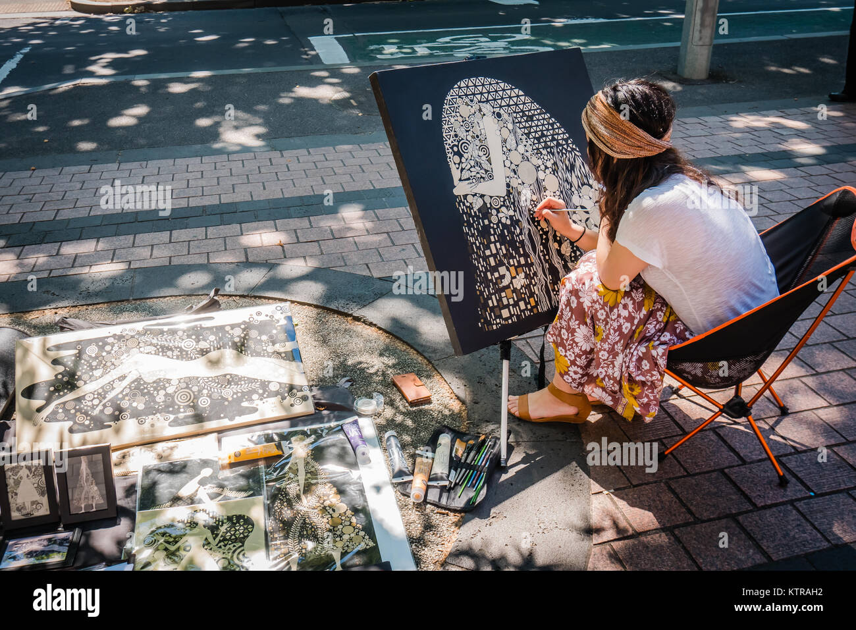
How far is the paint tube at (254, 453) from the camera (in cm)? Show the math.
Edges: (218, 462), (286, 444)
Actual size parallel to the image plane: about 29.2 cm
Size in the image = sqrt((286 - 218)^2 + (462 - 444)^2) = 70 px
Focal length: about 670 px
Depth = focal length * actual size / size in the image = 670 * 29.2 / 70 = 279.5 cm
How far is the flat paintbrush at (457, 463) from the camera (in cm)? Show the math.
Edges: (461, 440), (449, 486)
Actual size parallel to the image plane: about 20.8 cm
Size in the image = sqrt((461 - 449)^2 + (486 - 440)^2) = 48 px
Depth = focal length * actual size / size in the image = 670 * 20.8 / 48 = 290.3 cm
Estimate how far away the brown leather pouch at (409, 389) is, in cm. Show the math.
Edges: (401, 374), (423, 404)
Actual size parallel to the image plane: about 18.1 cm
Size in the image = sqrt((423 - 401)^2 + (404 - 374)^2) = 37 px
Depth = focal length * actual size / size in the image = 670 * 18.1 / 37 = 327.8 cm
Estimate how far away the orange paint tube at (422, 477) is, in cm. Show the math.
Edges: (425, 446), (417, 503)
Actual size parallel to the image plane: about 23.9 cm
Size in the image = sqrt((425 - 417)^2 + (503 - 446)^2) = 58 px
Depth = focal length * actual size / size in the image = 670 * 23.9 / 58 = 276.1 cm
